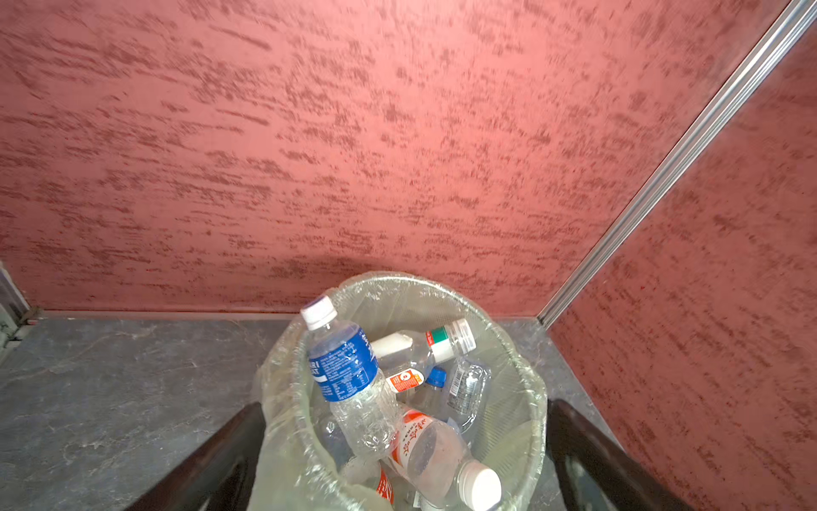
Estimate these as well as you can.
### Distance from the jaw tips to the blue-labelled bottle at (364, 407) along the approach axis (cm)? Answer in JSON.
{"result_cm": 12.5}

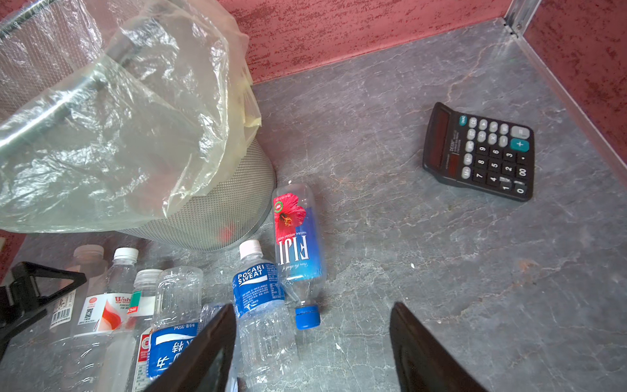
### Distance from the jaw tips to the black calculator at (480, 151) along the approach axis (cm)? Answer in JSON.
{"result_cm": 25.0}

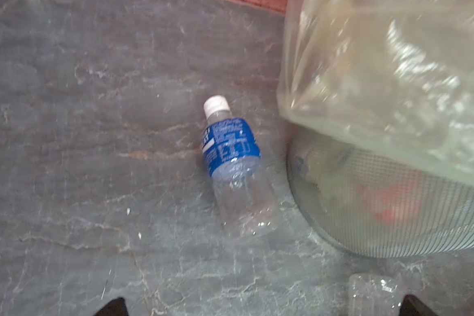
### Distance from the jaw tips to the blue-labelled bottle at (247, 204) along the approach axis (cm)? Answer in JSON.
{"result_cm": 21.4}

